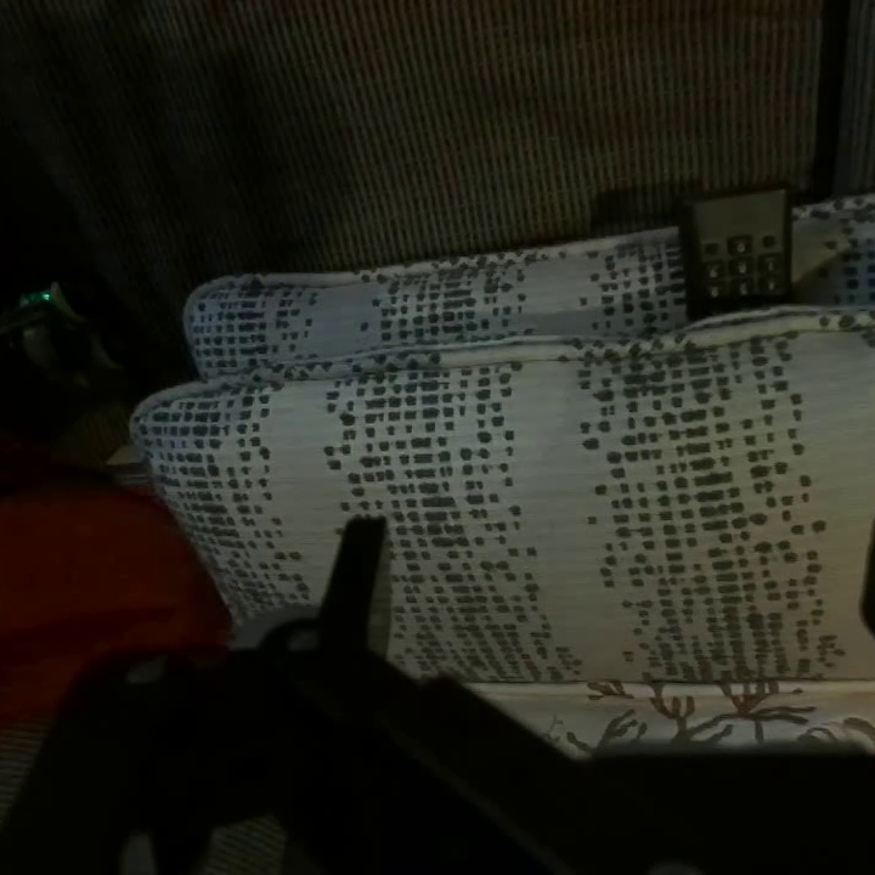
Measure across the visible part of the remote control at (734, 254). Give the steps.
Physical size ≈ 4.7 cm
Endpoints: (684, 259), (791, 250)
Size in pixels = √((791 − 684)² + (259 − 250)²) = 107 px
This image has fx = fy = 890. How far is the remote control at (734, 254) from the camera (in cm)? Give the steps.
Depth = focal length × physical size ÷ size in pixels = 890 × 4.7 ÷ 107 = 39.1 cm
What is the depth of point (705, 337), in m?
0.378
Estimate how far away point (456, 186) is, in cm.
49.3
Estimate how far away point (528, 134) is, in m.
0.473
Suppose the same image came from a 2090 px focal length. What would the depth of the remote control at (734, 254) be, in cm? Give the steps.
Depth = focal length × physical size ÷ size in pixels = 2090 × 4.7 ÷ 107 = 91.8 cm
